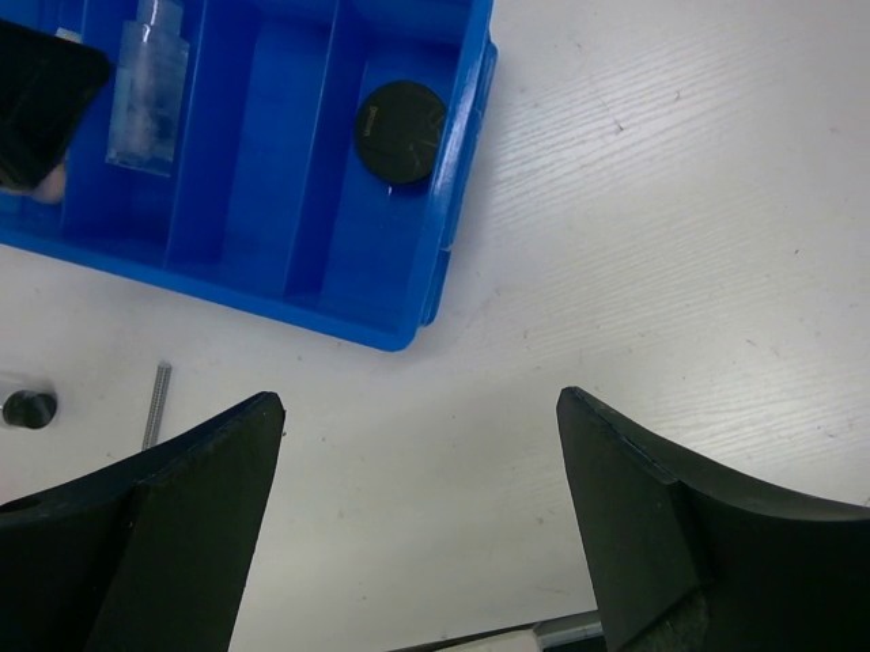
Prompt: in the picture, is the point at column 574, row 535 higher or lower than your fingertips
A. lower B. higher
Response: A

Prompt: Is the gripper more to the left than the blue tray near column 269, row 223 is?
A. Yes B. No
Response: B

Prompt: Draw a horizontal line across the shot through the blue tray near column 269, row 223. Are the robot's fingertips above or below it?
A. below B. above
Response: A

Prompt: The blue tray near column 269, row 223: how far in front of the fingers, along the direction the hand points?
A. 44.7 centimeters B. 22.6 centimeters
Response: B

